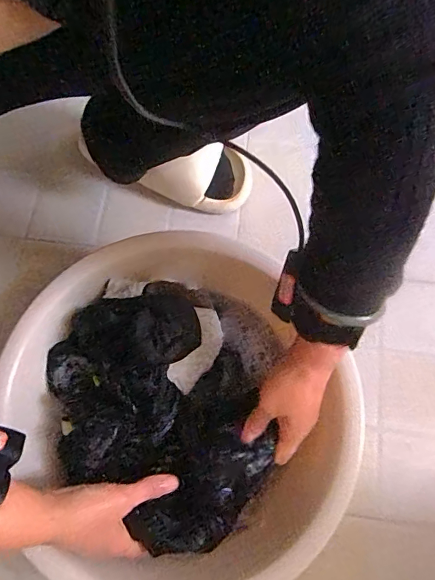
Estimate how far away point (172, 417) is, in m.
0.43
